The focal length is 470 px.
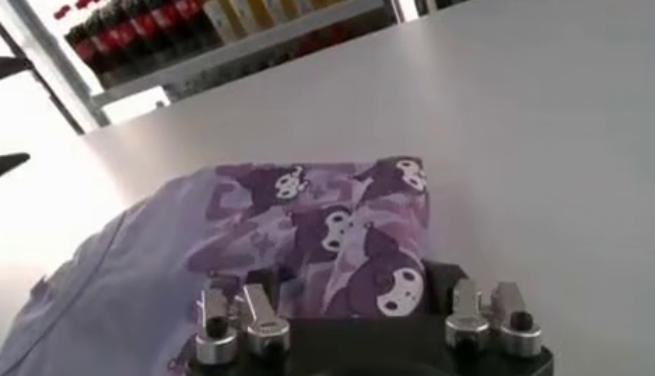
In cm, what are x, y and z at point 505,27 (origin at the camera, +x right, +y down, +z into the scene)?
(17.1, -15.4, 43.4)

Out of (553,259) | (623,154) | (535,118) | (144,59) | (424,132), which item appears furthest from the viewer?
(144,59)

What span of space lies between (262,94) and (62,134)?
7.344ft

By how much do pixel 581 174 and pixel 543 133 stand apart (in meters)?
0.049

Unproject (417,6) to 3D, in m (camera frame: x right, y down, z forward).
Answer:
(0.195, -0.390, 0.979)

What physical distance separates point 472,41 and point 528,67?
0.093 m

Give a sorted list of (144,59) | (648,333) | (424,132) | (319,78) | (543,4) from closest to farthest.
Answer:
(648,333)
(424,132)
(543,4)
(319,78)
(144,59)

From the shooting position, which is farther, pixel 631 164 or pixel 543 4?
pixel 543 4

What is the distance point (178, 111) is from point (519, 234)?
525 millimetres

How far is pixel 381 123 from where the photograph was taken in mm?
393

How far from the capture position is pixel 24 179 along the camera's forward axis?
2.266ft

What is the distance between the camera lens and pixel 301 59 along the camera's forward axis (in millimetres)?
598

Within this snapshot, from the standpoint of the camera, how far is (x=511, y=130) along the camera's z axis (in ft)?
1.030

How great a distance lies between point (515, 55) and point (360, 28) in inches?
36.06

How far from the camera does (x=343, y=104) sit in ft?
1.487

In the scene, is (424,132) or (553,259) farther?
(424,132)

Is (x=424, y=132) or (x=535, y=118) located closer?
(x=535, y=118)

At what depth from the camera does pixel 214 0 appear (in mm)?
1109

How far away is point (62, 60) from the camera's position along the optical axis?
2.072 metres

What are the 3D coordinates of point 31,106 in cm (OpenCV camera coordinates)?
(-146.5, -40.3, 232.1)

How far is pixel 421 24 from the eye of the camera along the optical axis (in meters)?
0.527

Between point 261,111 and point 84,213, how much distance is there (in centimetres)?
22.0

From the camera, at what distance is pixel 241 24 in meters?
1.147
